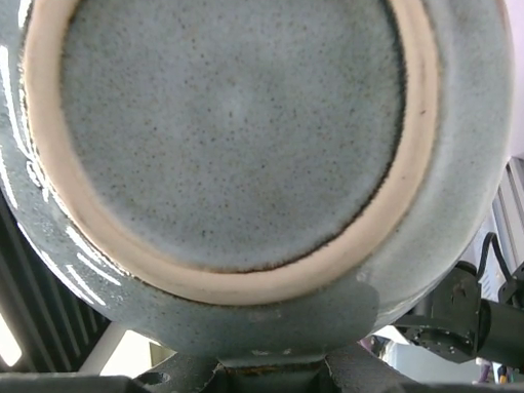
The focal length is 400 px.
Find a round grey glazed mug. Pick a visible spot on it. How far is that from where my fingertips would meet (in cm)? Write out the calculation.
Where the fingertips would meet: pixel (279, 297), depth ≈ 14.9 cm
Round grey glazed mug: pixel (249, 172), depth ≈ 6.4 cm
Forward = object depth - fingertip depth = 6.4 - 14.9 = -8.5 cm
Right of the fingertips ≈ -0.3 cm
Down from the fingertips ≈ -3.1 cm
Distance = √(forward² + right² + down²) = √((-8.5)² + (-0.3)² + (-3.1)²) = 9.1 cm
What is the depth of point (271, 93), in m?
0.061
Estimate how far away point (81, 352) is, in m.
2.935
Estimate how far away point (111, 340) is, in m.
2.919
